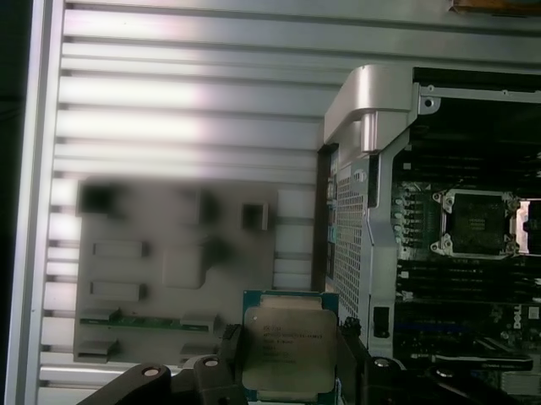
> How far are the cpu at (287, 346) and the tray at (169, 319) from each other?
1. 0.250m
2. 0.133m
1
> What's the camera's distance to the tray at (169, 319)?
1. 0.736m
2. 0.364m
2
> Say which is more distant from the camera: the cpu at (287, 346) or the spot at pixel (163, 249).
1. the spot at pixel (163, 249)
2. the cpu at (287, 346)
1
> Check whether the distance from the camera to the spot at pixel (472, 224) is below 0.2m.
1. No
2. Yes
1
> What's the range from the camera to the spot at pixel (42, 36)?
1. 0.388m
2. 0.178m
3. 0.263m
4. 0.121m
1
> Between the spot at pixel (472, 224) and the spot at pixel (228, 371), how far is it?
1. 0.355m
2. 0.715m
1
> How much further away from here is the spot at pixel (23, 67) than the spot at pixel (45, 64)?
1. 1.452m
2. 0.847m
2
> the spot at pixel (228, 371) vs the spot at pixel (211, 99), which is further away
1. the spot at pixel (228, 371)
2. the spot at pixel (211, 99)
2
